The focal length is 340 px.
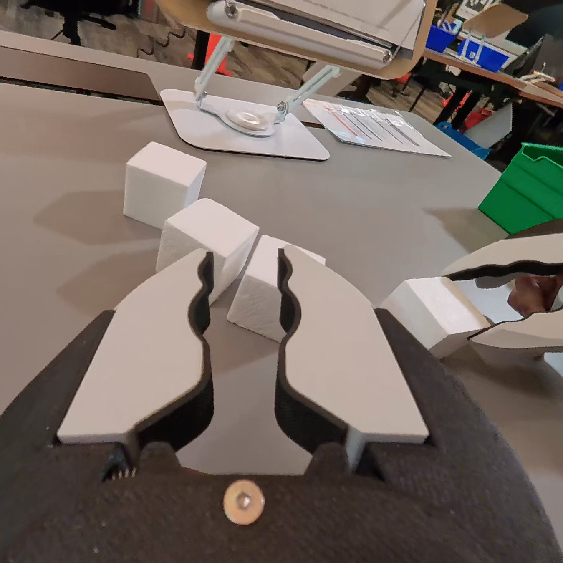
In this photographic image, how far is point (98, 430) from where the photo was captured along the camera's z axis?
0.061 meters

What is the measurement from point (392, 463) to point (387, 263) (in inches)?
12.51

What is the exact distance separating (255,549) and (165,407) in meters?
0.030

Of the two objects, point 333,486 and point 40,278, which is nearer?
point 333,486

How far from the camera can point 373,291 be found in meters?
0.321

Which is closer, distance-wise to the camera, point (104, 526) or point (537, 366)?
point (104, 526)

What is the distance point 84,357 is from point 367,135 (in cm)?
66.2

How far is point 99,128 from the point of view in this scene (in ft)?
1.135

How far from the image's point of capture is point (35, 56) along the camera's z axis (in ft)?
1.338

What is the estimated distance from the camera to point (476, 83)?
2.497 m

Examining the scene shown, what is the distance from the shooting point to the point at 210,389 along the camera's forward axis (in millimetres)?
75

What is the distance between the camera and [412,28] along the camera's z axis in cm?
38.3

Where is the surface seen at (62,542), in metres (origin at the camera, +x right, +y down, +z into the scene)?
(-0.030, 0.036, 0.044)

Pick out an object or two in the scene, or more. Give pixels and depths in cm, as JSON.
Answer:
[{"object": "laminated sheet", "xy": [373, 128], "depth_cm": 68.0}, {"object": "document stand", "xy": [248, 128], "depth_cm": 45.6}]

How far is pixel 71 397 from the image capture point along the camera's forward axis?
0.215ft

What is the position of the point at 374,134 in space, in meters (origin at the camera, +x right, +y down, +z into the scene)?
(0.172, -0.283, 0.656)

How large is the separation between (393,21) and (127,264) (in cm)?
39.2

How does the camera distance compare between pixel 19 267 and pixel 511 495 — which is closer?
pixel 511 495
